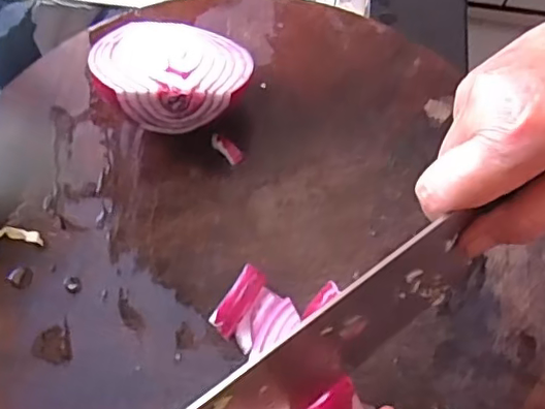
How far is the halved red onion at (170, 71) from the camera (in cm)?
36.2
